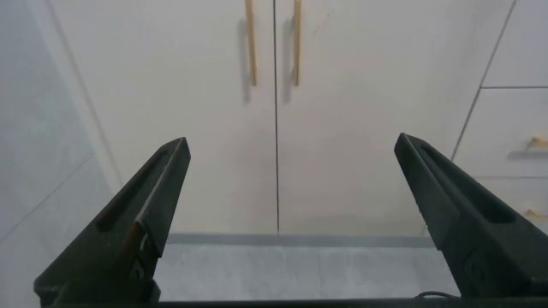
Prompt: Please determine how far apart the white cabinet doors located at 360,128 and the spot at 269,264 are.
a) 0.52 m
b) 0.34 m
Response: a)

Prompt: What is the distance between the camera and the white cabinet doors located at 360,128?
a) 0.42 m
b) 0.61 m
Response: b)

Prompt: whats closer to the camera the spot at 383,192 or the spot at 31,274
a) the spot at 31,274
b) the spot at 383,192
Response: a)

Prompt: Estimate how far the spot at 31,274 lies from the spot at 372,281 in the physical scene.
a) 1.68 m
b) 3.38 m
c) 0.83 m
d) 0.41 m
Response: c)

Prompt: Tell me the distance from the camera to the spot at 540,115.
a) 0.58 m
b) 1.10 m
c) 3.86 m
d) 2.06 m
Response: a)

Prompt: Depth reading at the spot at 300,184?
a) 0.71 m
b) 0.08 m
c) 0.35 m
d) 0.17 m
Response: a)

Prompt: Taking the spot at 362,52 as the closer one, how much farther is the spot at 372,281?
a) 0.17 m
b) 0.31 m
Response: b)

